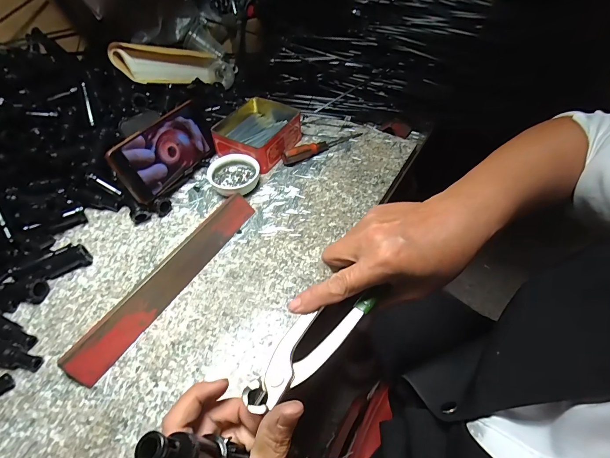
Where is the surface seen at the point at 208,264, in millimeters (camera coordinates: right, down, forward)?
(-117, 43, 391)

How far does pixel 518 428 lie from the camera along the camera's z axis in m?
0.211

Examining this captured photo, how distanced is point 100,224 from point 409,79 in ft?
1.812

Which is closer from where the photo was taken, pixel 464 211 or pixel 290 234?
pixel 464 211

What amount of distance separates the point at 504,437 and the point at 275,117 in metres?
0.522

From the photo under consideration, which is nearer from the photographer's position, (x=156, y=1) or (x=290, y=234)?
(x=290, y=234)

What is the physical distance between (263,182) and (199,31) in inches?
17.41

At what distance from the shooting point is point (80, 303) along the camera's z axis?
1.181ft

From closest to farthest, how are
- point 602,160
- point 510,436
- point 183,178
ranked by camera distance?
point 510,436
point 602,160
point 183,178

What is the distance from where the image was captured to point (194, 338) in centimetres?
33.1

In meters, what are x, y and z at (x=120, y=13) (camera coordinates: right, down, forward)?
(-0.313, -0.365, 0.547)

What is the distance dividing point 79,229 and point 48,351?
0.168m

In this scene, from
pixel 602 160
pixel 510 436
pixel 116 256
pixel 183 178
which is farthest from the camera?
pixel 183 178

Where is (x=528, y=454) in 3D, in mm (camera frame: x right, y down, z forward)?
(139, 140, 200)

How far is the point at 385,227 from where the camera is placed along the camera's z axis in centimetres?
24.5

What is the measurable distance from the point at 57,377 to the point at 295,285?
24.7 centimetres

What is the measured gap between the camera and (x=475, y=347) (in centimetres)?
28.5

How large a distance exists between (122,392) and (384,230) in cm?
28.1

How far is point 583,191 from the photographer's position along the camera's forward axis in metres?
0.285

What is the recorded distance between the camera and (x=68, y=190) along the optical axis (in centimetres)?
44.3

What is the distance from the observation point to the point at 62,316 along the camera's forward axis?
0.350 metres

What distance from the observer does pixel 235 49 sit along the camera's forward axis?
0.697 metres

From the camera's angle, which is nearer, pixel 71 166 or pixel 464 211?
pixel 464 211
